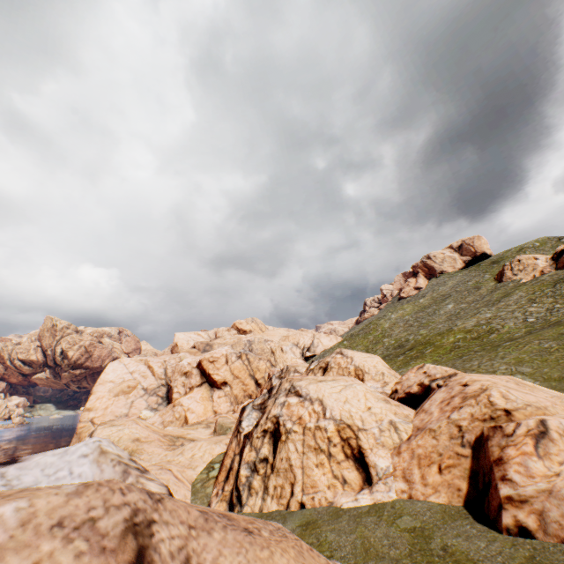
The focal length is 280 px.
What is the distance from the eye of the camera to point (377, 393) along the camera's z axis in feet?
58.6

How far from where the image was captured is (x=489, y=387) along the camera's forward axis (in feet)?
40.8

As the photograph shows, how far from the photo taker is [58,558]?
3.82m

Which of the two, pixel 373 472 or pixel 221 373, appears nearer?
pixel 373 472

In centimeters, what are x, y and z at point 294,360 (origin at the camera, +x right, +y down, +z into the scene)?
(356, 2197, 7856)

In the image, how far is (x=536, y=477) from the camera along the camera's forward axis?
322 inches

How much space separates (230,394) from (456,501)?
59.4 metres

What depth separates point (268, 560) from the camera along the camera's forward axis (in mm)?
5656

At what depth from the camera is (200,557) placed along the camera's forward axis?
17.3 feet

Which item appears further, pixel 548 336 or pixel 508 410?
pixel 548 336

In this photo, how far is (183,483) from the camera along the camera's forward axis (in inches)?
739

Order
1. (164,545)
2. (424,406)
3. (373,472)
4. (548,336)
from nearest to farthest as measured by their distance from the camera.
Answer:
(164,545) → (373,472) → (424,406) → (548,336)

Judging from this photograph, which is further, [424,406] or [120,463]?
[424,406]

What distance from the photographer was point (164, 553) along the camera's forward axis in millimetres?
4746

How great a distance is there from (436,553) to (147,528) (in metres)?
8.13

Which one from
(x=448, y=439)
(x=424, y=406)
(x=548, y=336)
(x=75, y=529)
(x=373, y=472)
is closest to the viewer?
(x=75, y=529)

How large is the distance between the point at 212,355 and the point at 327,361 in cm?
4266

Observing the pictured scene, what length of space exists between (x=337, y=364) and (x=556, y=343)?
1950cm

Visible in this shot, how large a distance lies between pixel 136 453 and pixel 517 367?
113ft

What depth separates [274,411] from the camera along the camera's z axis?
17.8 meters

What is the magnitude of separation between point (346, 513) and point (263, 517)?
4.59 meters

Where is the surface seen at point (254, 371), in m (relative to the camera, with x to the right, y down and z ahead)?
(-6.73, 21.69, 68.38)

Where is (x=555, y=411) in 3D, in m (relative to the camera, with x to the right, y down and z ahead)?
(10.53, 5.00, 10.85)
